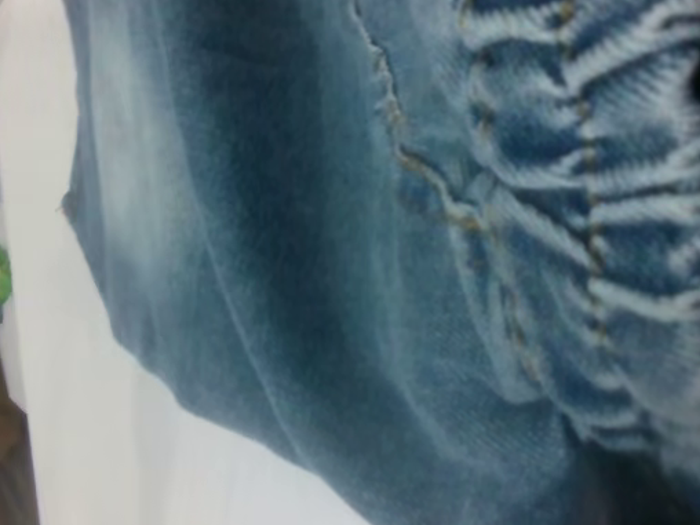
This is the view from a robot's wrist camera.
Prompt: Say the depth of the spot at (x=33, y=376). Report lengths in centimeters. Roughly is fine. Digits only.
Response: 80

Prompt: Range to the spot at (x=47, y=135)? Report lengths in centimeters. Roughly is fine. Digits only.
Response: 65

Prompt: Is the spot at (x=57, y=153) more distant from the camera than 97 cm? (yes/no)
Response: no

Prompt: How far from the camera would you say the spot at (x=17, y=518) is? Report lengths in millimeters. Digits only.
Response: 1944

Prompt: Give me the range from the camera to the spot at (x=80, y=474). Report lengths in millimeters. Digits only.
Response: 672

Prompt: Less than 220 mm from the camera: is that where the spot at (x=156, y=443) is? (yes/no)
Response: no

